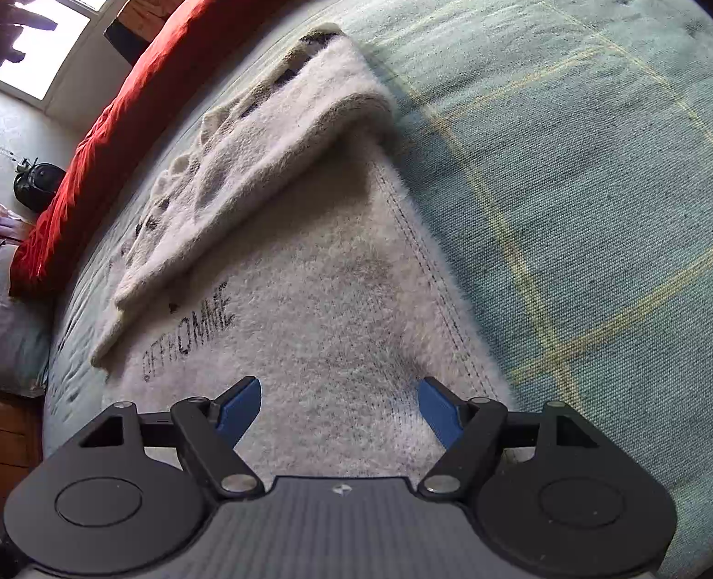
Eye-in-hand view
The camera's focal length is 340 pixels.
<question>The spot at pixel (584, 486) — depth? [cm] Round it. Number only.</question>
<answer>5</answer>
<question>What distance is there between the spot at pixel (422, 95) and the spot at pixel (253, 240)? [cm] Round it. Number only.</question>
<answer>16</answer>
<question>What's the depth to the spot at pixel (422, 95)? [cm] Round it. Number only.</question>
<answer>21</answer>
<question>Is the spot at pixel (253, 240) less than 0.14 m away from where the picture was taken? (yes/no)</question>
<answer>No</answer>
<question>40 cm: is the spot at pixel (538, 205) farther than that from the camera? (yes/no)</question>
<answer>No</answer>
